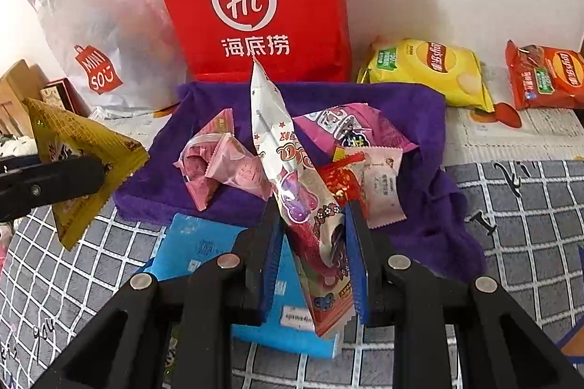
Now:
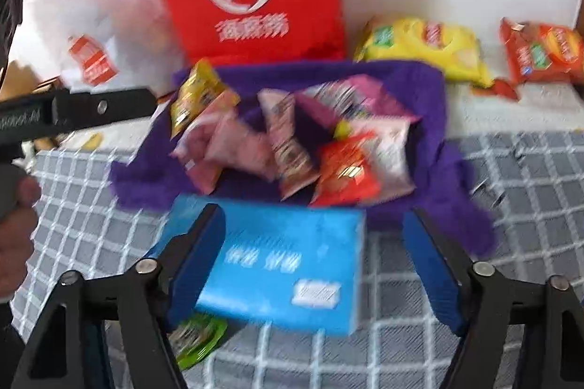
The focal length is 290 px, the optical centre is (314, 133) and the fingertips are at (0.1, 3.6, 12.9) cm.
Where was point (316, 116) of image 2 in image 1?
[315, 140]
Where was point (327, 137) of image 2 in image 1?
[324, 161]
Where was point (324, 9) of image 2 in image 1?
[327, 30]
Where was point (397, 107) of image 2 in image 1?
[395, 134]
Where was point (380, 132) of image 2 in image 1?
[376, 158]
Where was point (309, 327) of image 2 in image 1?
[294, 347]
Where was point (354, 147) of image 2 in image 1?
[349, 173]
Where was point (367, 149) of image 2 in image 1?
[363, 175]
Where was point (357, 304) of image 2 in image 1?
[341, 327]
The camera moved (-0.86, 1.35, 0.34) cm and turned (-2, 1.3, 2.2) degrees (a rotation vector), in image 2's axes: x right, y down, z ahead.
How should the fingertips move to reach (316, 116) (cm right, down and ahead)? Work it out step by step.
Same point in image 1: (315, 140)
Lens distortion: small
With the camera's turn undone = (315, 140) rotated by (2, -1.3, -2.2) degrees = (308, 130)
Disparity in y = 130 − 116 = 14 px
Pixels from centre = 130 − 133 = -3 px
Depth = (focal length × move down − pixels from centre × move ahead) / disparity = (290 × 1.35 − (-3) × 0.34) / 14 = (391.5 − (-1.02)) / 14 = 392.52 / 14 = 28.0 cm
Right of the camera = (x − centre x) × depth / focal length = (316 − 314) × 28.0 / 290 = 0.2 cm
Down from the camera = (y − centre y) × depth / focal length = (116 − 133) × 28.0 / 290 = -1.6 cm
From the fingertips = (right, down, depth) − fingertips = (0.2, -1.6, 28.0) − (0.1, 3.6, 12.9) = (0.1, -5.2, 15.1) cm
If I closed now, would that point be between the fingertips? no
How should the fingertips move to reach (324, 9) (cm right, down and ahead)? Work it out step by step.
Same point in image 1: (327, 30)
Lens distortion: small
With the camera's turn undone = (327, 30) rotated by (2, -1.3, -2.2) degrees = (316, 18)
Disparity in y = 18 − 9 = 9 px, too small to triangulate
Depth by eye ≈ 31.7 cm
Right of the camera ≈ 1.2 cm
Down from the camera ≈ -14.6 cm
From the fingertips = (right, down, depth) − fingertips = (1.2, -14.6, 31.7) − (0.1, 3.6, 12.9) = (1.1, -18.2, 18.8) cm
If I closed now, would that point be between the fingertips? no
